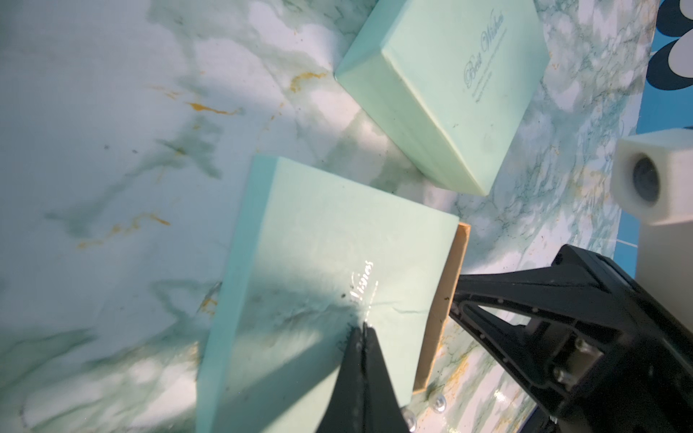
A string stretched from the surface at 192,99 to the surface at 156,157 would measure 22 mm.
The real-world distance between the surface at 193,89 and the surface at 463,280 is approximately 156 mm.
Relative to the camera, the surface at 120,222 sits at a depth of 79 mm.
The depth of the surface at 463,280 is 143 mm.
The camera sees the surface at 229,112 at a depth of 90 mm.
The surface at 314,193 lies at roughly 75 mm from the camera.
